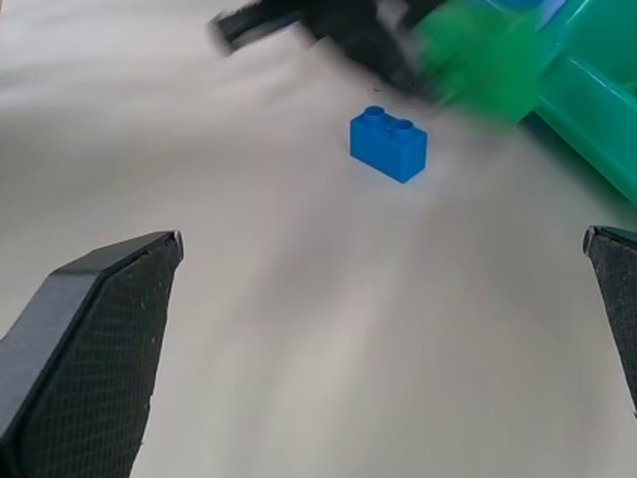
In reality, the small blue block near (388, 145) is 2.4 centimeters wide.
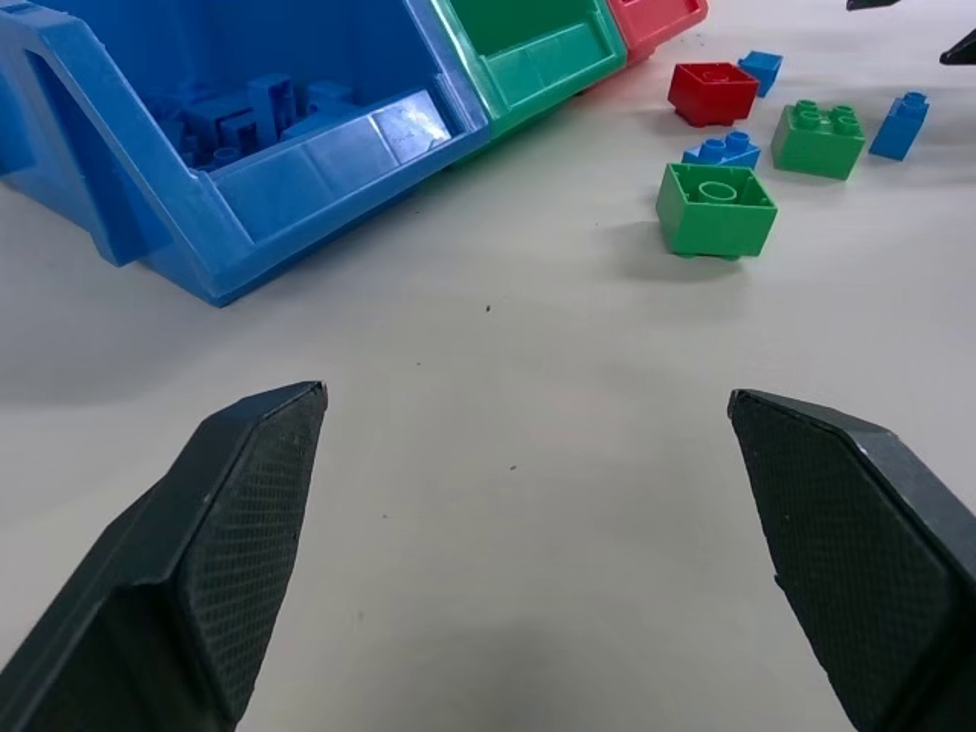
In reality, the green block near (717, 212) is 4.3 centimeters wide.
